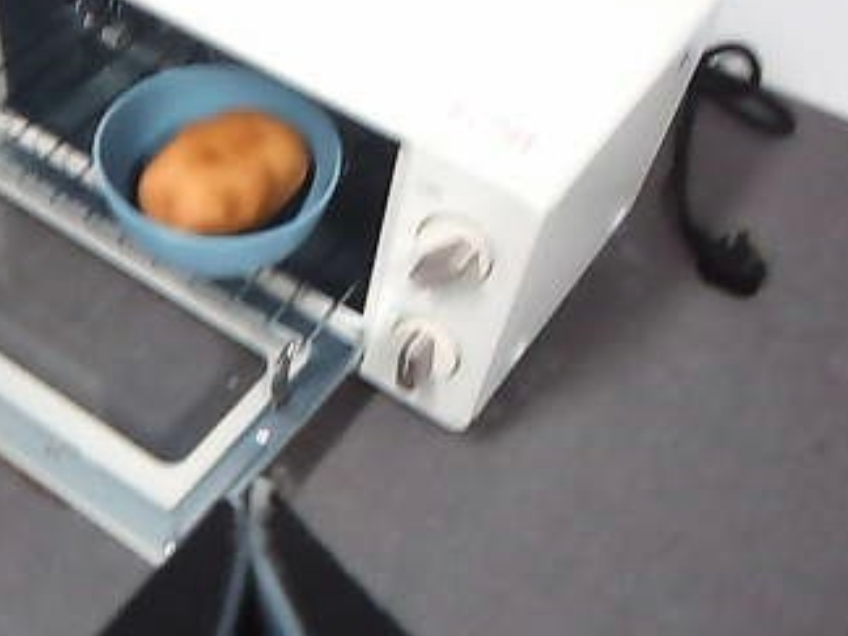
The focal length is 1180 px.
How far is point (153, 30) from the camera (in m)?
0.748
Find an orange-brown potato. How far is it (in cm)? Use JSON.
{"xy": [223, 171], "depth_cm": 55.2}
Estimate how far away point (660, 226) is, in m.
0.753
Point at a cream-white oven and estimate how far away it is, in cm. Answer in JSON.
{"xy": [318, 66], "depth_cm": 50.9}
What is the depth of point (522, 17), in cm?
54.3
